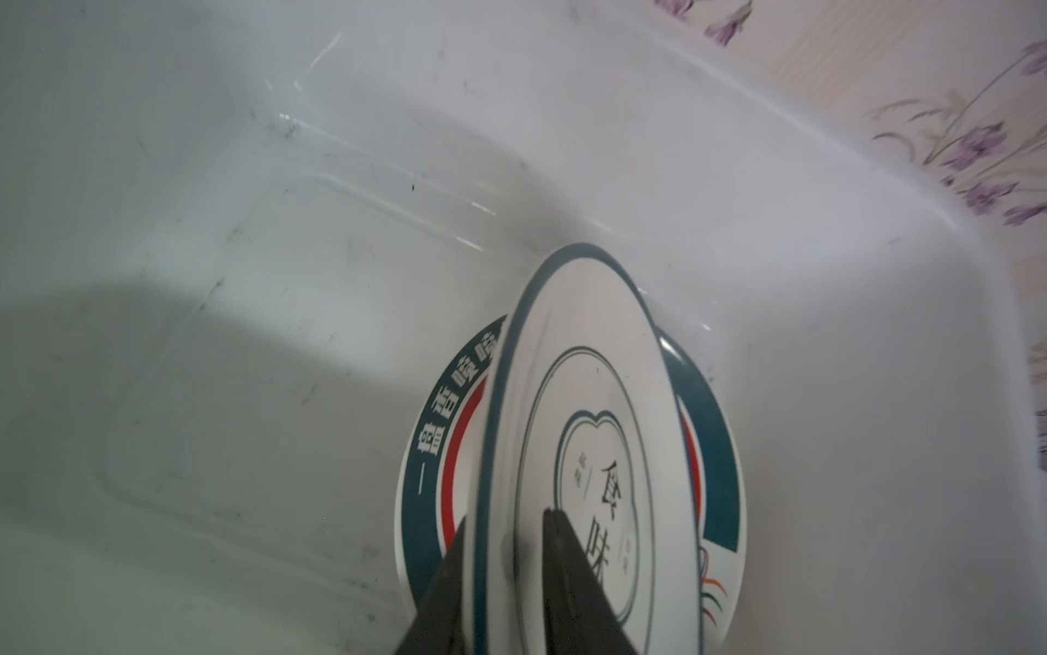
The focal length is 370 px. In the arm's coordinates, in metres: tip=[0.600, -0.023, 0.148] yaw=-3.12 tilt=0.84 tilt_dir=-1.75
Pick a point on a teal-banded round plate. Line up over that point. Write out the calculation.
Teal-banded round plate: pixel (437, 454)
Spot straight below the gripper: (513, 535)
Gap right in the image ≈ -0.019 m
Gap up in the image ≈ 0.020 m
Image right, in the arm's axes = (cos(yaw), sin(yaw)) = (cos(-3.12), sin(-3.12)) = (-1.000, -0.022)
Image up, in the arm's axes = (-sin(yaw), cos(yaw)) = (0.022, -1.000)
Move = gap right × image right + gap up × image up = -0.019 × (-1.000, -0.022) + 0.020 × (0.022, -1.000) = (0.019, -0.020) m
Goal = tip + move = (0.600, -0.023) + (0.019, -0.020) = (0.619, -0.043) m
Distance to move = √(0.019² + (-0.020)²) = 0.028 m
Lined up already (within 0.02 m)? 0.028 ≥ 0.02, so no
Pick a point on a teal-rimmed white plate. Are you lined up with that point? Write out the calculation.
Teal-rimmed white plate: pixel (590, 350)
Spot straight below the gripper: (513, 535)
Gap right in the image ≈ 0.035 m
Gap up in the image ≈ 0.054 m
Image right, in the arm's axes = (cos(yaw), sin(yaw)) = (cos(-3.12), sin(-3.12)) = (-1.000, -0.022)
Image up, in the arm's axes = (-sin(yaw), cos(yaw)) = (0.022, -1.000)
Move = gap right × image right + gap up × image up = 0.035 × (-1.000, -0.022) + 0.054 × (0.022, -1.000) = (-0.034, -0.055) m
Goal = tip + move = (0.600, -0.023) + (-0.034, -0.055) = (0.566, -0.078) m
Distance to move = √((-0.034)² + (-0.055)²) = 0.065 m
Lined up (within 0.02 m)? 0.065 ≥ 0.02, so no
